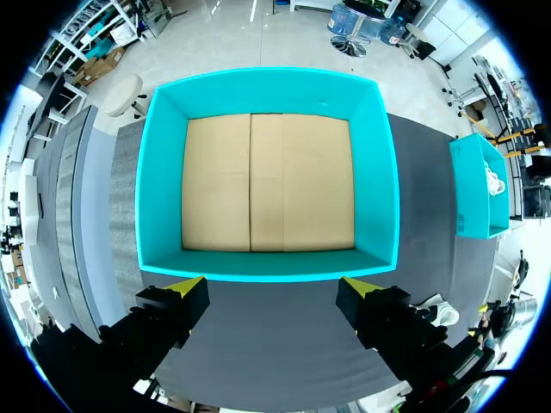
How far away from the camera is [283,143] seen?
34.3 centimetres

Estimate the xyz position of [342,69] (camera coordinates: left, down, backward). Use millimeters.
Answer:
(-586, -1220, -1131)

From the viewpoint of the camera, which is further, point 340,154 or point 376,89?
point 340,154

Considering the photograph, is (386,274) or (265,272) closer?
(265,272)

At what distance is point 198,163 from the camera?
340 millimetres

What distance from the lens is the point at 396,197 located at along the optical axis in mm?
210

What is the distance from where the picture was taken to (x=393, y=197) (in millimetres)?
214

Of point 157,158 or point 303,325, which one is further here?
point 303,325

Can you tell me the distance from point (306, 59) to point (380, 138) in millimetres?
1472

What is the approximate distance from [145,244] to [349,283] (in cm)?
26.4

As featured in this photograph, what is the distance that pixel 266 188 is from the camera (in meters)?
0.342

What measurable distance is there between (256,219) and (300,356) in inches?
14.26

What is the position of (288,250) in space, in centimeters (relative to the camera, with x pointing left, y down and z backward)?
(-2.8, 7.6, -34.0)

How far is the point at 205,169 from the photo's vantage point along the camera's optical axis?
34.0 cm

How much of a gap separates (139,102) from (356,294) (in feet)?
5.175

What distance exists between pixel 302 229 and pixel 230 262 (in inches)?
5.91

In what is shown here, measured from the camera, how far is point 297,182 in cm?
34.2

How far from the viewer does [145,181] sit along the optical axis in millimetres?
219

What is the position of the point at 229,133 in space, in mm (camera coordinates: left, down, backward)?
(91, -157, -340)

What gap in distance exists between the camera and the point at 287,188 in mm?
342

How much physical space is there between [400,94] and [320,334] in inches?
76.15
